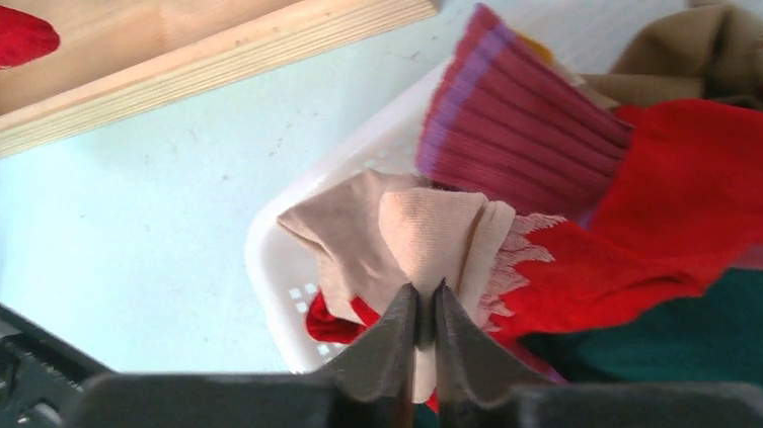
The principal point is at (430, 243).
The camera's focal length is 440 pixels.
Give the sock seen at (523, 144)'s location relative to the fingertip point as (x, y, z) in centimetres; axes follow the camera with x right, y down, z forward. (4.6, -6.4, 6.0)
